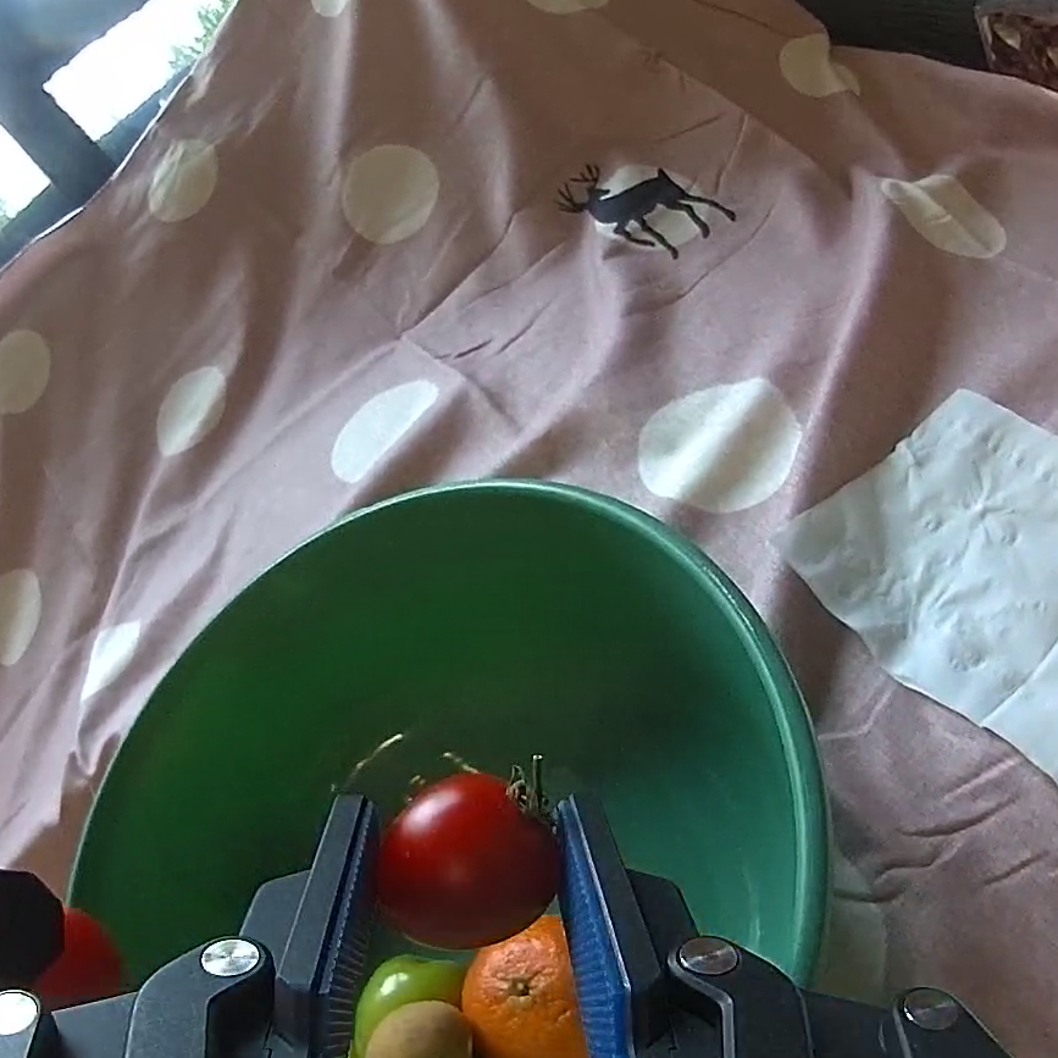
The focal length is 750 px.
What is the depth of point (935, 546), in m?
0.195
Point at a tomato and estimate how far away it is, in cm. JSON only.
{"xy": [467, 874], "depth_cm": 10.8}
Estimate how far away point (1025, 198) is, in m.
0.260
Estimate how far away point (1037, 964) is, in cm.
12.0
